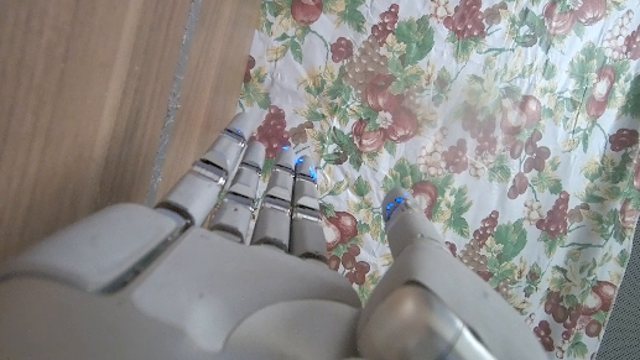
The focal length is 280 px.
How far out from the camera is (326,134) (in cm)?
52.2

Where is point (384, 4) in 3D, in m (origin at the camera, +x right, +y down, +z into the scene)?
(0.118, -0.299, 0.516)

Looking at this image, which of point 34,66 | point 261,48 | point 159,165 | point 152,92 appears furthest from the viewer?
point 261,48

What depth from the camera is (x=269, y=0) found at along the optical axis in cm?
49.2

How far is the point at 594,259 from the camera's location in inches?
23.58

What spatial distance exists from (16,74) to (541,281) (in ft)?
2.651

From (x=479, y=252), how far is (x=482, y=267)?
30mm

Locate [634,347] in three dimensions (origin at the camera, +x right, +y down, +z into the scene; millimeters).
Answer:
(1155, 569, 1072)

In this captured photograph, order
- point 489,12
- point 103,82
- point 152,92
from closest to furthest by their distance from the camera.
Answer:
point 103,82 < point 152,92 < point 489,12

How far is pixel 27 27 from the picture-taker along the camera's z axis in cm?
10.0

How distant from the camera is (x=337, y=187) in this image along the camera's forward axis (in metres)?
0.533

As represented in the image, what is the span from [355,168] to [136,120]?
40.0cm

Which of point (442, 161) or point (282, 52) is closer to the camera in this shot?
point (282, 52)

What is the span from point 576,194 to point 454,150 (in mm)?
285

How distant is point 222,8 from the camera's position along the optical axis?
29.7cm

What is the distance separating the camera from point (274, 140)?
1.679ft

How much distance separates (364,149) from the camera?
0.533m

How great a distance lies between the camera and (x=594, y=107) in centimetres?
58.1

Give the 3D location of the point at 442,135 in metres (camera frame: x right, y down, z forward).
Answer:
(0.237, -0.080, 0.548)

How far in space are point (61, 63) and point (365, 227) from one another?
0.493 m

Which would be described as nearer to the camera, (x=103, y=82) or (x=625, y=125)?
(x=103, y=82)

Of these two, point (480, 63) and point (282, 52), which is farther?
point (480, 63)

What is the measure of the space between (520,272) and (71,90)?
748 mm
